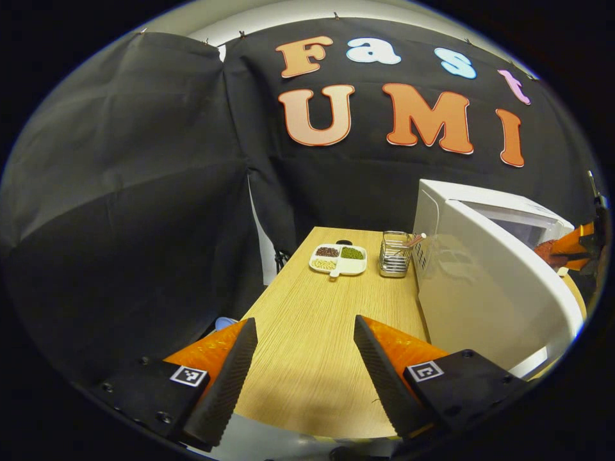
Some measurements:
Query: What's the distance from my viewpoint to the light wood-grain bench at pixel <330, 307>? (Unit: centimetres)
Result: 39.0 cm
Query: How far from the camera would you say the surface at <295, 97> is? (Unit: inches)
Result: 26.5 in
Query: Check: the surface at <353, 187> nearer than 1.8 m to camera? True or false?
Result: true
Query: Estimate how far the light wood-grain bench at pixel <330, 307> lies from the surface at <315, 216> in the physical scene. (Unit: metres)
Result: 0.602 m
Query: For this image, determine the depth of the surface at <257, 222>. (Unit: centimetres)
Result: 103.7 cm
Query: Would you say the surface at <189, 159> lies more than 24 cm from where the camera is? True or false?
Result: true
